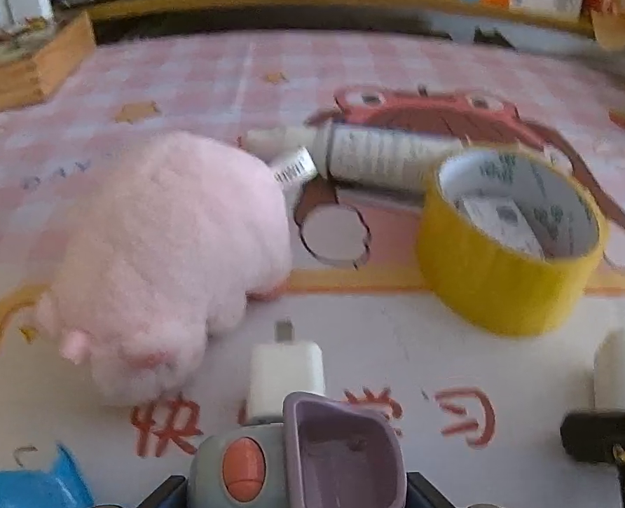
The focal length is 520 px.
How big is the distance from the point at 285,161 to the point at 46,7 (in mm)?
447

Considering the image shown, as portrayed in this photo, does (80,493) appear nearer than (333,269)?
Yes

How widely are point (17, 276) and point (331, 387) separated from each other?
0.17m

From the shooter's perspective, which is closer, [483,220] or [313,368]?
[313,368]

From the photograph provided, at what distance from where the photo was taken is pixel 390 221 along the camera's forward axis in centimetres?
26.4

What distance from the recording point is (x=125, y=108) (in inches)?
14.60

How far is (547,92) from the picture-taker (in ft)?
1.36

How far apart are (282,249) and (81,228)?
0.08m

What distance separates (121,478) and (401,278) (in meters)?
0.14

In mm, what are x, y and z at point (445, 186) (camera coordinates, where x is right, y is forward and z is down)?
(62, 242, -33)

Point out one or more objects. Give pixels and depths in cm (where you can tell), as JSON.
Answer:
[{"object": "blue scrap", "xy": [29, 492], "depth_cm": 13.1}, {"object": "pink plush toy", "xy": [170, 253], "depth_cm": 15.7}, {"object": "yellow tape roll", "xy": [513, 239]}, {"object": "small white charger", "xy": [286, 376], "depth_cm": 16.4}, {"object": "small toy truck", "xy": [296, 492], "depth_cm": 10.4}, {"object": "white tube", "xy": [366, 152], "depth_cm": 26.7}]

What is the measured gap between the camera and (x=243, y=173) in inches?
7.25

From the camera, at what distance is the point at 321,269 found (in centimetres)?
23.8

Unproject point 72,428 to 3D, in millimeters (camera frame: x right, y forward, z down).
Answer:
(-91, 175, 63)

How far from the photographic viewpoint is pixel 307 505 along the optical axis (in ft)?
0.35

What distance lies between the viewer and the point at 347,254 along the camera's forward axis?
24.5cm

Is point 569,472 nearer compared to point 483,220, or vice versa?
point 569,472

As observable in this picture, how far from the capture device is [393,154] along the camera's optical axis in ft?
0.87
